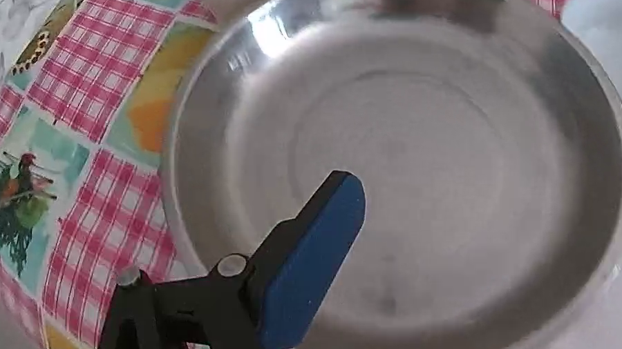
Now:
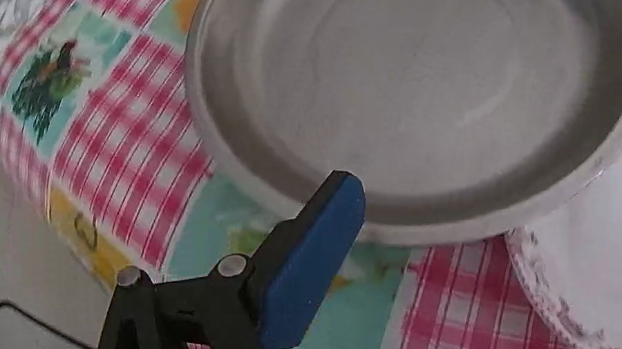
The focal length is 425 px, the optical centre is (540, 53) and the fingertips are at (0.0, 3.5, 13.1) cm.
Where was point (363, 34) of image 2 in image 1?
[341, 153]
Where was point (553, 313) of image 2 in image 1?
out of view
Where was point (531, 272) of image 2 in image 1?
out of view
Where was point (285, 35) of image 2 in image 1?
[258, 153]
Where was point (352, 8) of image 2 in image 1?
[324, 122]
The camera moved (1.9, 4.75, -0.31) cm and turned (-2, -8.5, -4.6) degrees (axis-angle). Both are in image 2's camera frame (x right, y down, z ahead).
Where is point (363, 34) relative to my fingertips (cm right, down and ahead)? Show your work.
In image 1: (341, 153)
Lens distortion: too large to triangulate
Depth ≈ 21.4 cm
Right of the camera ≈ -9.5 cm
Down from the camera ≈ -1.0 cm
Offset = (right, down, depth) − fingertips = (-9.5, -1.0, 21.4) − (0.0, 3.5, 13.1) = (-9.5, -4.5, 8.3) cm
Between the fingers? no
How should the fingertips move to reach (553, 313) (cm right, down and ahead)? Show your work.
In image 1: out of view, so can't triangulate
Depth ≈ 15.0 cm
Right of the camera ≈ 0.5 cm
Down from the camera ≈ 10.6 cm
Offset = (right, down, depth) − fingertips = (0.5, 10.6, 15.0) − (0.0, 3.5, 13.1) = (0.5, 7.1, 1.9) cm
Between the fingers? no
